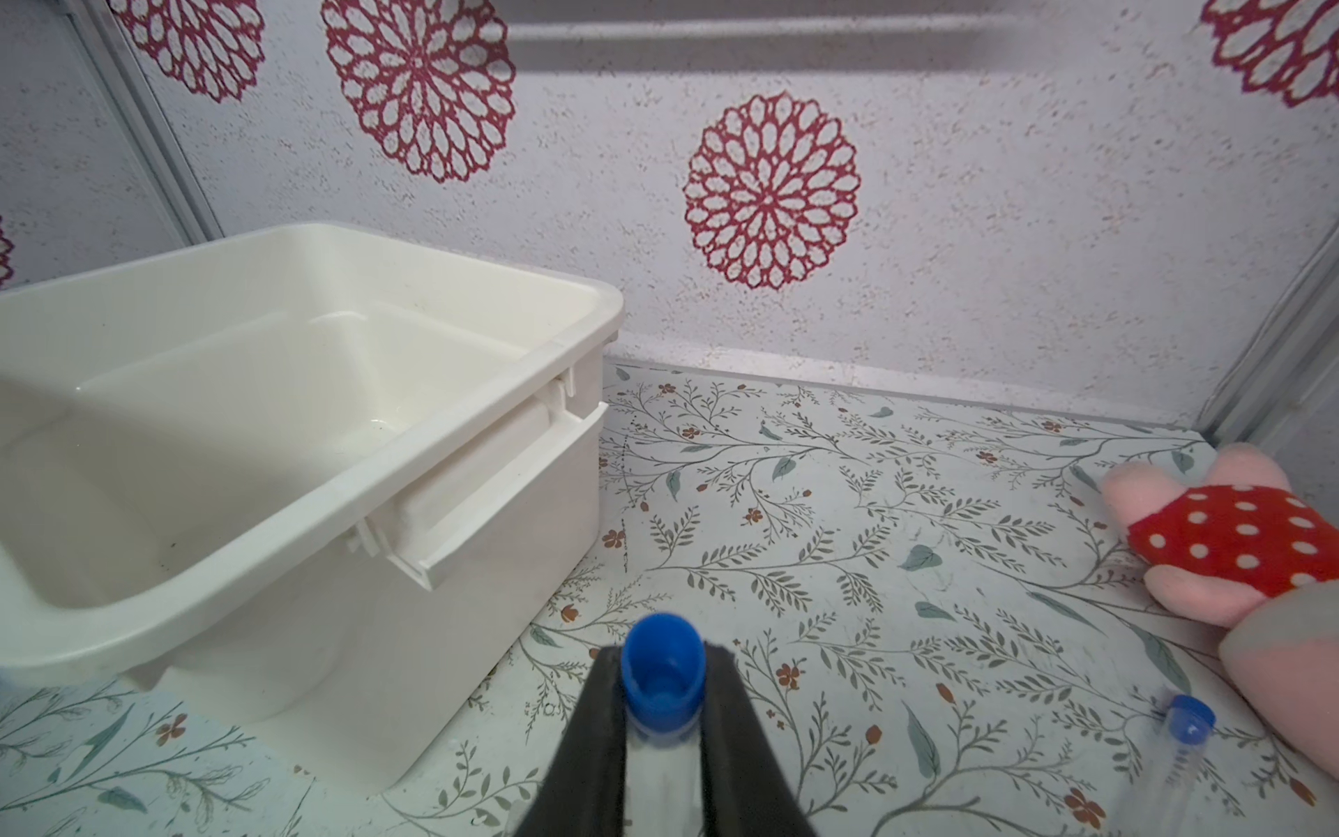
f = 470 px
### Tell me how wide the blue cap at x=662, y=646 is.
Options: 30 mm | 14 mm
14 mm

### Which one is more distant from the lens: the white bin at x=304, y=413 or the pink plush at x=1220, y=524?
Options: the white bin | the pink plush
the white bin

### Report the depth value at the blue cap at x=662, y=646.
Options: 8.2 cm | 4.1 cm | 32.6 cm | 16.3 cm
8.2 cm

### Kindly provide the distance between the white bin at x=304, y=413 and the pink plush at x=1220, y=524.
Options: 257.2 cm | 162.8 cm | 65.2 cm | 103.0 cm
65.2 cm

